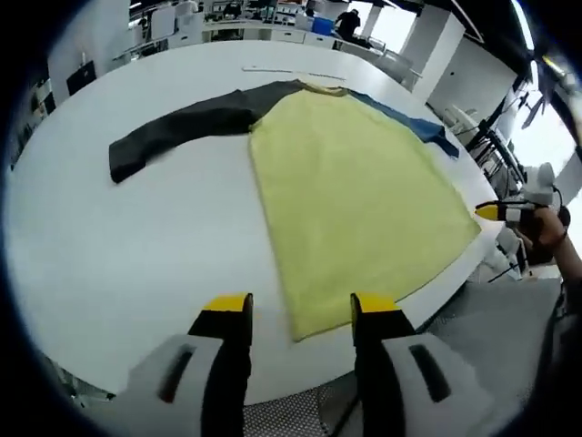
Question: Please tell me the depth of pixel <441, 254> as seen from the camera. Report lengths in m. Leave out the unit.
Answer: 0.206

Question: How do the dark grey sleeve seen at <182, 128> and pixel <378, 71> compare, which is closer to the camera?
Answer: dark grey sleeve seen at <182, 128>

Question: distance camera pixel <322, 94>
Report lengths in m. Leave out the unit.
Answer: 0.344

